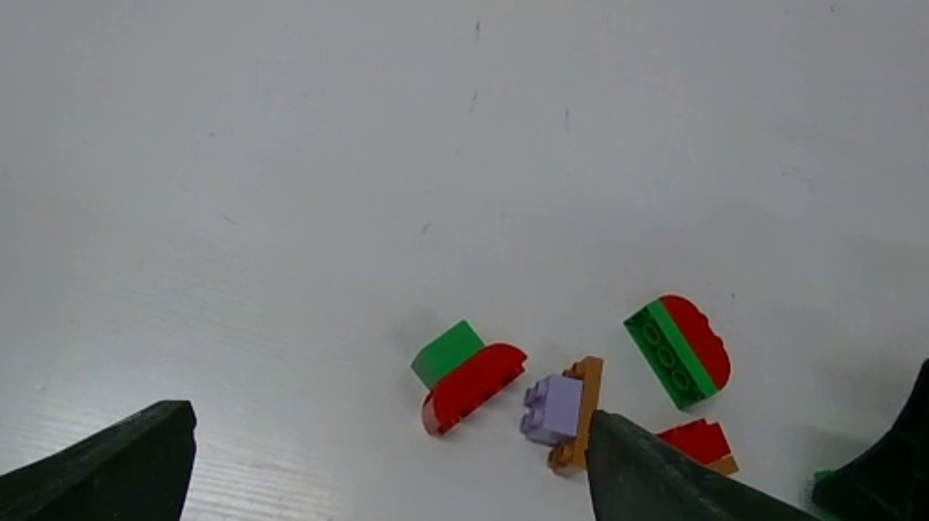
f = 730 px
[request] Is the gripper's horizontal pixel coordinate smaller or larger than the red lego seen at (496, 364)'s, when x is measured from the left edge of the camera image?
[reply] Smaller.
[request] With the camera's leftward direction counted as positive, is the sideways correction the gripper needs to line up with the red lego seen at (496, 364) positive or negative?
[reply] Negative.
